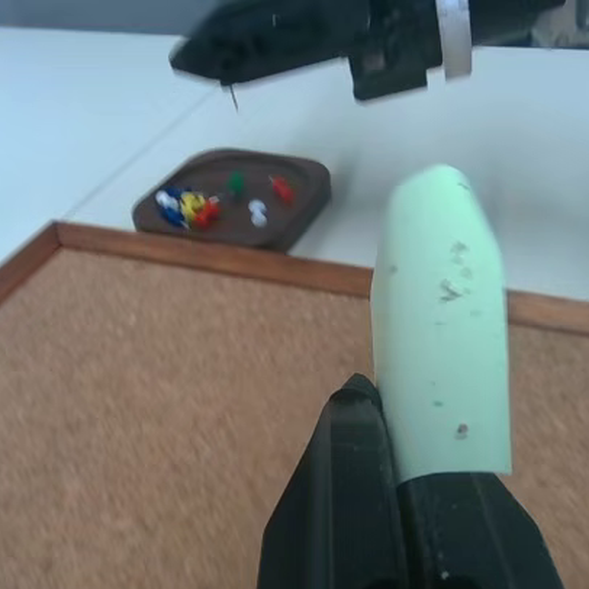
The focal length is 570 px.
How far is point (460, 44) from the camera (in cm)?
20.5
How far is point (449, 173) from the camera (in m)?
0.10
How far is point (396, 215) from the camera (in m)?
0.09
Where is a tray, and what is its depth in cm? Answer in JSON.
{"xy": [302, 183], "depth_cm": 30.9}
